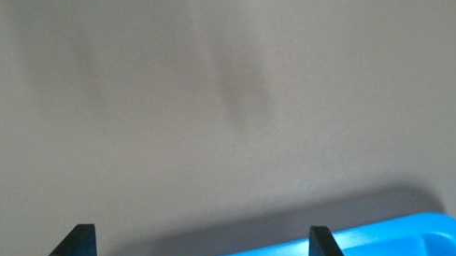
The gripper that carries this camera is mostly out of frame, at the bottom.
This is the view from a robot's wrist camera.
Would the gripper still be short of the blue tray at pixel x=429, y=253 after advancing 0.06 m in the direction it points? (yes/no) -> Yes
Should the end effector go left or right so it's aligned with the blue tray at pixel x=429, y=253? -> Right, no doubt.
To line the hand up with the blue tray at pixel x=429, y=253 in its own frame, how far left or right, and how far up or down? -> It's 0.158 m to the right and 0.051 m down.
